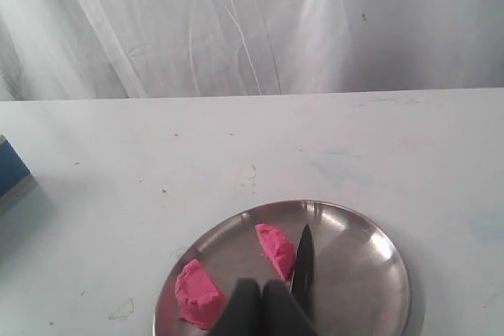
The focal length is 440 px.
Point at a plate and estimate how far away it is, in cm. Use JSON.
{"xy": [361, 288], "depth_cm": 42.0}
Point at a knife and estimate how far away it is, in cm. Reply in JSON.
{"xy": [301, 286], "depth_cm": 44.0}
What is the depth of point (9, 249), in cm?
64.0
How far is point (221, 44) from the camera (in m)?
0.832
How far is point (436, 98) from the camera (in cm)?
60.9
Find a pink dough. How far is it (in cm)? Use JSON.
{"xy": [200, 300], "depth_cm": 45.3}
